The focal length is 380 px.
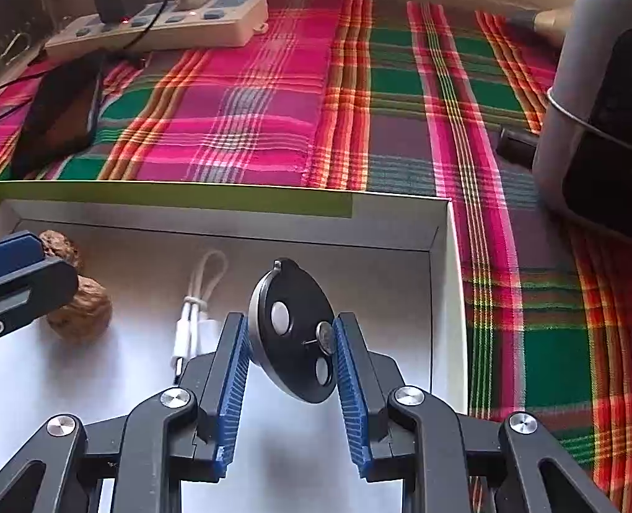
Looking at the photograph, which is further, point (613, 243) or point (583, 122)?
point (613, 243)

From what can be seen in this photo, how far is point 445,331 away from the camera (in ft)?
0.41

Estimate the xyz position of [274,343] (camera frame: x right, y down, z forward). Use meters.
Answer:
(-0.012, 0.025, 0.106)

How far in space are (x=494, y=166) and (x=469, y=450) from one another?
0.17m

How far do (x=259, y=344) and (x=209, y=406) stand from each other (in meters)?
0.03

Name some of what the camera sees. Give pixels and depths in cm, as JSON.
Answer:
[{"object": "plaid cloth", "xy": [264, 105], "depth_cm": 23.1}, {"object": "round disc", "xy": [289, 328], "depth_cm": 11.3}]

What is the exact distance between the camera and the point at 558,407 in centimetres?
12.4

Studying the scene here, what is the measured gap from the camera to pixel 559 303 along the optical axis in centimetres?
14.9

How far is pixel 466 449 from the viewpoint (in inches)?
2.73

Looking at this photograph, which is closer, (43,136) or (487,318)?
(487,318)

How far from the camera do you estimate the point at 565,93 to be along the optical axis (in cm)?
12.8

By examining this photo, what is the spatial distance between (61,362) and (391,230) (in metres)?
0.16

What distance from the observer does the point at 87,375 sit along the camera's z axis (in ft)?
0.45

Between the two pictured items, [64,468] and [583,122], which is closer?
[64,468]

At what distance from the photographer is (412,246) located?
0.16 m

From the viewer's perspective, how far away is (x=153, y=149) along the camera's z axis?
211mm

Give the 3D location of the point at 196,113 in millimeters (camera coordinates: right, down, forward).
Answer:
(-78, -94, 230)

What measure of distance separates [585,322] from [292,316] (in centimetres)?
13.6
